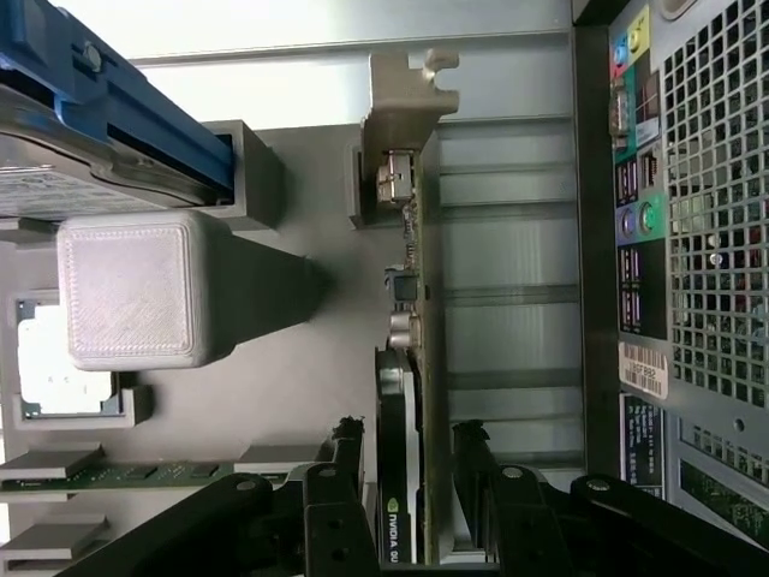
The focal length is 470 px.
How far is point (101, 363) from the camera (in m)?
0.09
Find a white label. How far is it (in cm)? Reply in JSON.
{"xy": [642, 366], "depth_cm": 18.6}
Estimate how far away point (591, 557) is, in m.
0.09
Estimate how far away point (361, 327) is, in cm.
22.4
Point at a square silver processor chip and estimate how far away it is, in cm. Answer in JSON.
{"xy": [57, 387], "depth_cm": 21.3}
